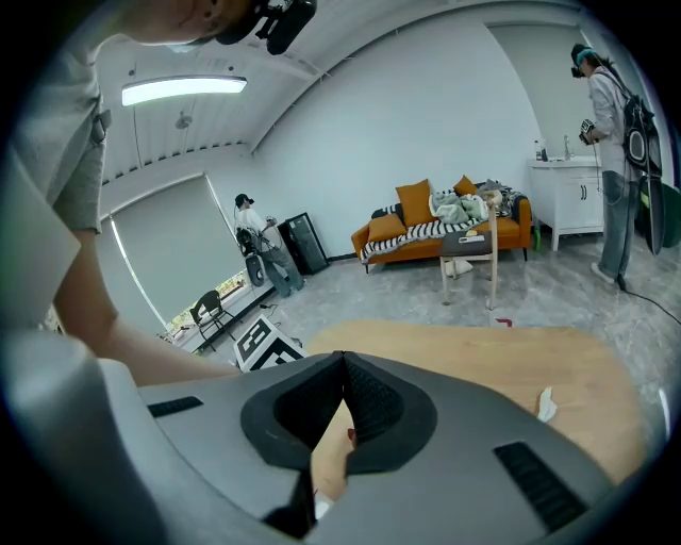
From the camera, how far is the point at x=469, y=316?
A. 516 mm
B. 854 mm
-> B.
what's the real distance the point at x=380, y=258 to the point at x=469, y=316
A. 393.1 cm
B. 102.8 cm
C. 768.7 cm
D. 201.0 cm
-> B.
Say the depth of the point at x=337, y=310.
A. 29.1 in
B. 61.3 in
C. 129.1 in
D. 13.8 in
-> B.
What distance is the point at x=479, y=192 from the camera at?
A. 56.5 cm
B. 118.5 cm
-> B.
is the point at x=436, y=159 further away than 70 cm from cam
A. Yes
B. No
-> A.
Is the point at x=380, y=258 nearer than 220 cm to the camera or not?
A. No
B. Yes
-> B.
